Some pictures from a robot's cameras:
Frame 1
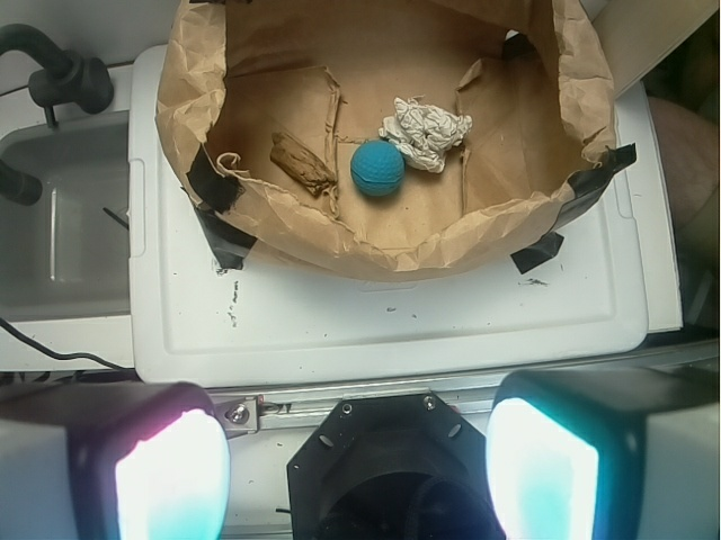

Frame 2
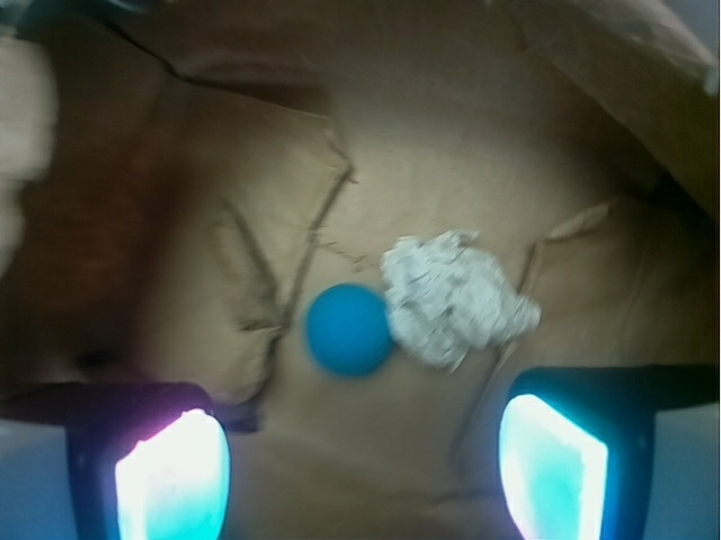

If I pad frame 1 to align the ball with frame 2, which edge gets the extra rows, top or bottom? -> top
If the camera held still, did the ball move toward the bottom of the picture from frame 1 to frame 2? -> yes
